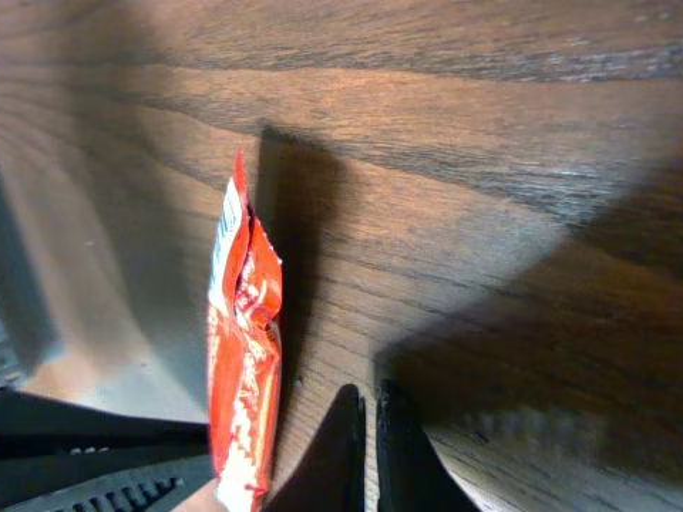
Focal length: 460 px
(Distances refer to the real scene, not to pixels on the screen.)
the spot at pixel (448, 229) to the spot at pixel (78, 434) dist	15.6cm
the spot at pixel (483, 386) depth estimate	7.5cm
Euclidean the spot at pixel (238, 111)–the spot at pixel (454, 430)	8.0cm
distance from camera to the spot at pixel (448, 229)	6.9cm
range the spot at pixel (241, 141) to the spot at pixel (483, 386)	7.3cm
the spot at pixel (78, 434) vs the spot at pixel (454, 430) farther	the spot at pixel (78, 434)
